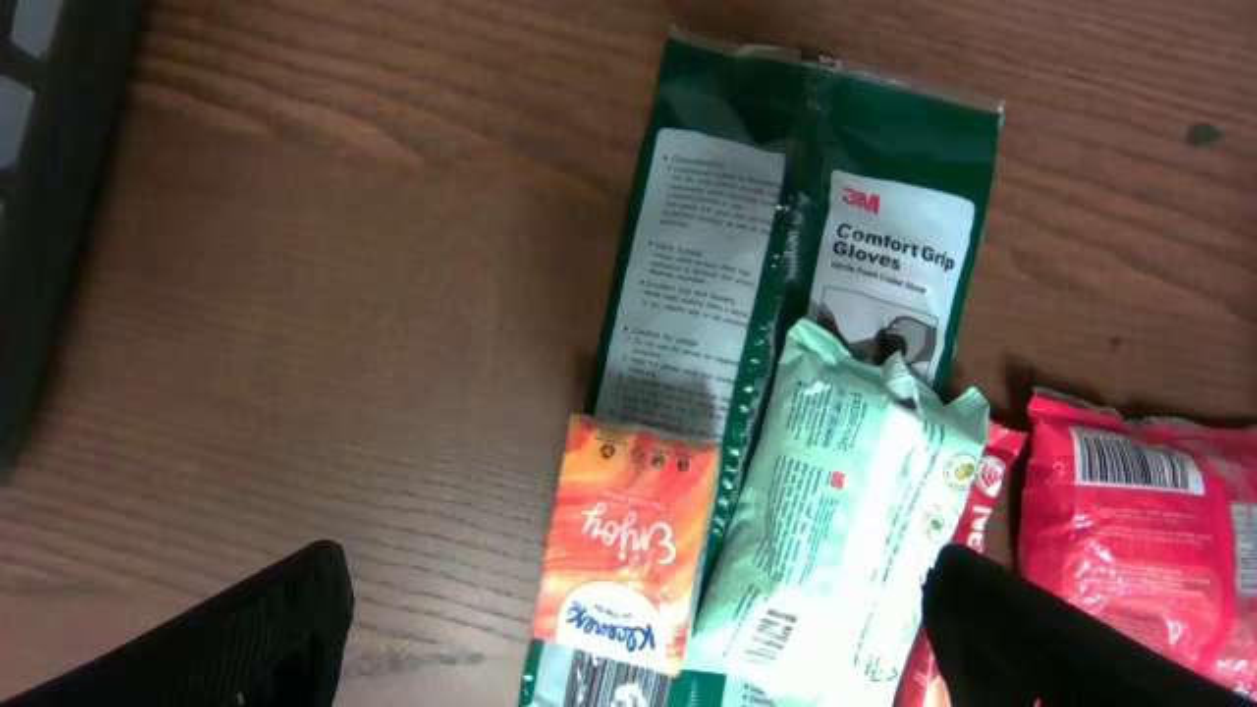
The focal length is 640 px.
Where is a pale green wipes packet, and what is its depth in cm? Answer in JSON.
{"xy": [871, 450], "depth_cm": 21.3}
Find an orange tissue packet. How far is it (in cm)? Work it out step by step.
Location: (635, 493)
Edge pixels: (605, 657), (648, 431)
Span in the image = sqrt((648 - 605)^2 + (657 - 431)^2) = 230 px
Real span ≈ 7.4 cm
Depth = focal length * real span / span in the image = 640 * 7.4 / 230 = 20.6 cm
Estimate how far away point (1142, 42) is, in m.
0.267
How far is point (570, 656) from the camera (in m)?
0.234
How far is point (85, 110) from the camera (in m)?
0.222
